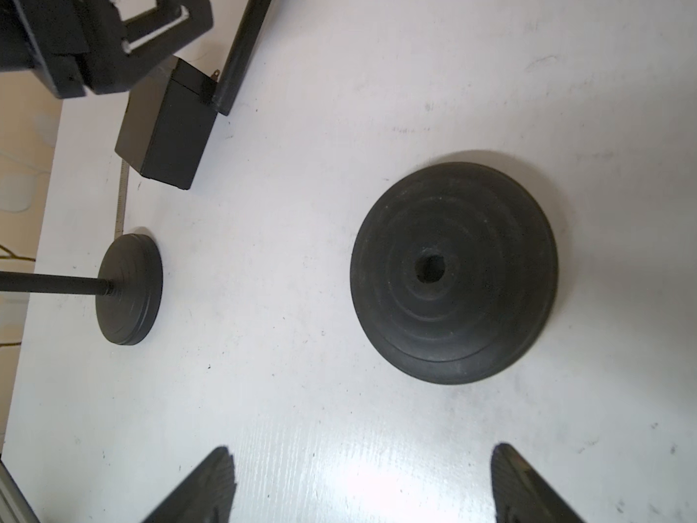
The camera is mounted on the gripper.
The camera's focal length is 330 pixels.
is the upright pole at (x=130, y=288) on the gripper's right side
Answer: No.
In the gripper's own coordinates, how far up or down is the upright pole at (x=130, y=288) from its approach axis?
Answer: 72 mm down.
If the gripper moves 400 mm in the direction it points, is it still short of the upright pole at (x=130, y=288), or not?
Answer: No.
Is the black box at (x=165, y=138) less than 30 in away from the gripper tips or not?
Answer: Yes.
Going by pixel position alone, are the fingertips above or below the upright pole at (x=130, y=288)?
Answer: Below.
